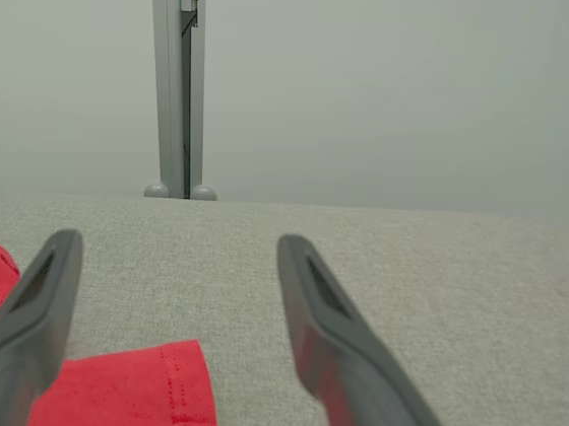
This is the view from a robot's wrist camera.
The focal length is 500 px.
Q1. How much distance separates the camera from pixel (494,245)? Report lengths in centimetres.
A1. 40.1 centimetres

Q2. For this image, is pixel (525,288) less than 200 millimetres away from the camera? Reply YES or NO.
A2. NO

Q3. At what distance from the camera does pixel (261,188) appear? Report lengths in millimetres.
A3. 734 millimetres

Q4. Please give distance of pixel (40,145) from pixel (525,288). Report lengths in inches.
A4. 24.8 inches

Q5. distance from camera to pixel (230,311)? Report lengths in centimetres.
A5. 28.5 centimetres

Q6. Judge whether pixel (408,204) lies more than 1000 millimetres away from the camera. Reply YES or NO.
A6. NO

